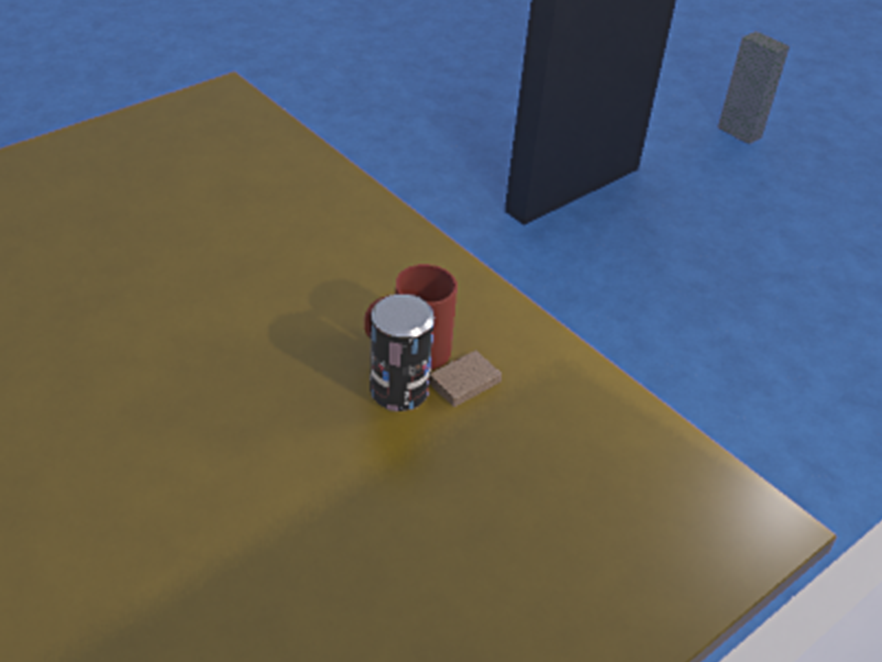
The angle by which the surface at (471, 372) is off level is 1 deg.
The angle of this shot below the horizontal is 43 deg.
